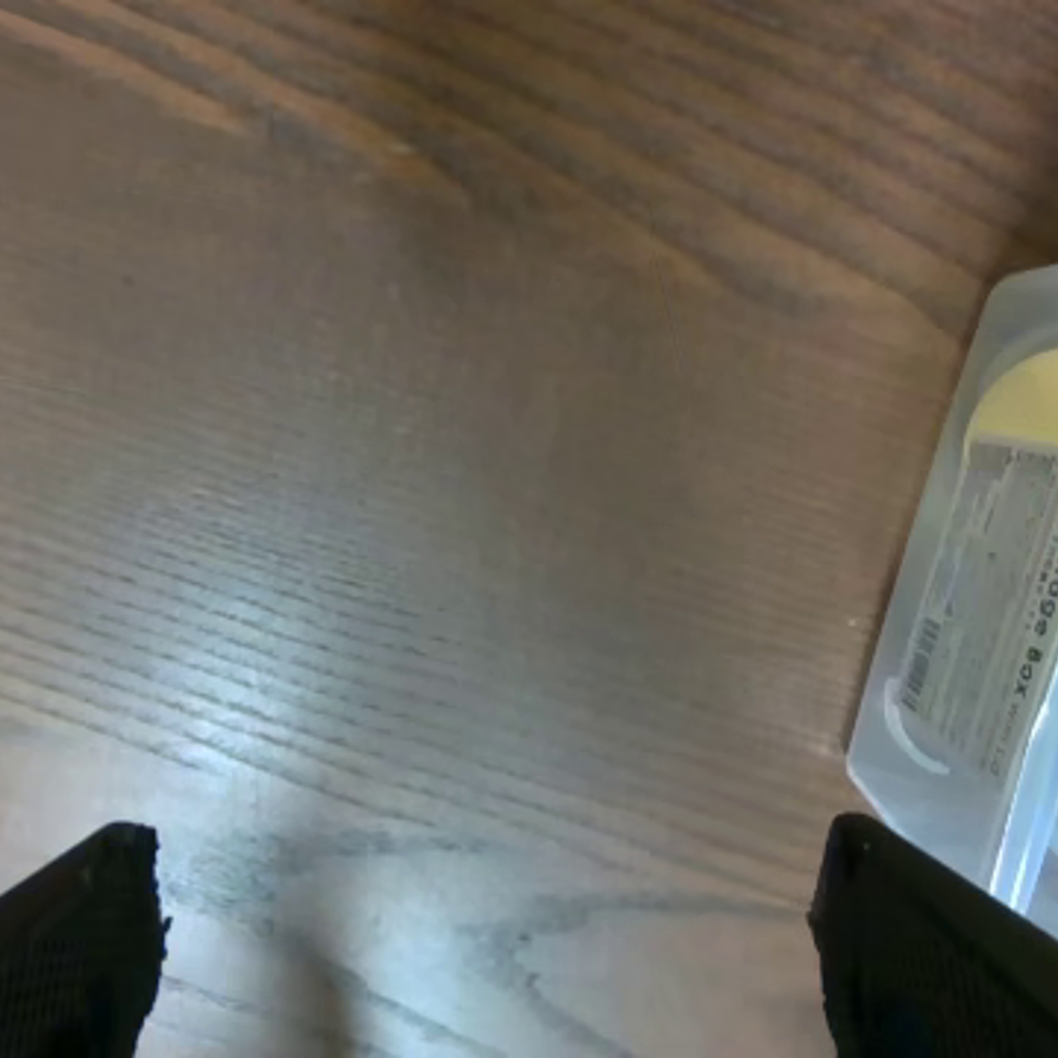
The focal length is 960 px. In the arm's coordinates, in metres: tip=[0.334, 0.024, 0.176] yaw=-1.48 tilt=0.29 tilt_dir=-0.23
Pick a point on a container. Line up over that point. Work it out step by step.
Container: pixel (1044, 504)
Going straight down, the gripper lands at: (406, 529)
Error right in the image ≈ 0.147 m
Error up in the image ≈ 0.017 m
Image right, in the arm's axes = (cos(yaw), sin(yaw)) = (cos(-1.48), sin(-1.48)) = (0.091, -0.996)
Image up, in the arm's axes = (-sin(yaw), cos(yaw)) = (0.996, 0.091)
Move = error right * image right + error up * image up = 0.147 * (0.091, -0.996) + 0.017 * (0.996, 0.091) = (0.030, -0.145) m
Target = tip + move = (0.334, 0.024) + (0.030, -0.145) = (0.364, -0.121) m
Length of the move = sqrt(0.030^2 + (-0.145)^2) = 0.148 m
Lined up before the move (within 0.02 m)? 0.148 >= 0.02, so no
